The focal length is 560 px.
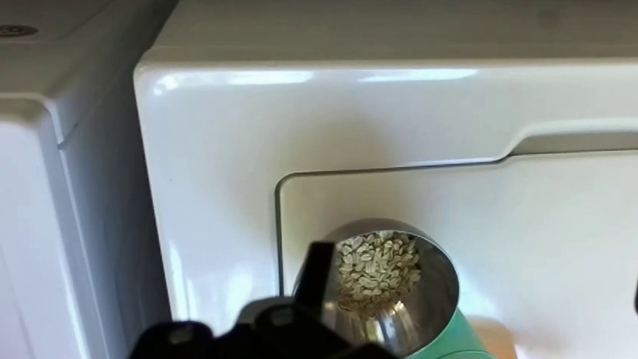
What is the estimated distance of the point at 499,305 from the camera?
0.487 meters

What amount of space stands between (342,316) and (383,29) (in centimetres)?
24.3

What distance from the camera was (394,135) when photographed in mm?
406

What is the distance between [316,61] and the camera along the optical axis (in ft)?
1.252

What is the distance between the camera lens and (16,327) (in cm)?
42.7

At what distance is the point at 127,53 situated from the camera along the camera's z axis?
0.614 m

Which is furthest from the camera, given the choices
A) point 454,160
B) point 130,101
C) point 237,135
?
point 130,101

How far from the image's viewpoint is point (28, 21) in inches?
24.24

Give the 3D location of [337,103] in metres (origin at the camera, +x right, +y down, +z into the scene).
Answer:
(0.014, -0.052, 0.390)

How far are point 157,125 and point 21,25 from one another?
31.0 centimetres

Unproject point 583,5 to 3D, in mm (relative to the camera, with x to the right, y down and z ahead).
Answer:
(313, -207, 649)

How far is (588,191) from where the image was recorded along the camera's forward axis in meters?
0.447

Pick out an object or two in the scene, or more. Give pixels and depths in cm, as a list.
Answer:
- bowl (433, 300): 42.4 cm

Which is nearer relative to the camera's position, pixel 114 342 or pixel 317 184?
pixel 317 184

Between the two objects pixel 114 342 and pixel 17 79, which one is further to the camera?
pixel 114 342

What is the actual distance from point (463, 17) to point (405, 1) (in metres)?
0.105

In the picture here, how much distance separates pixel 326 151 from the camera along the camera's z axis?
0.405m

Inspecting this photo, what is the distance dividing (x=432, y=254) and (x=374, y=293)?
59 mm
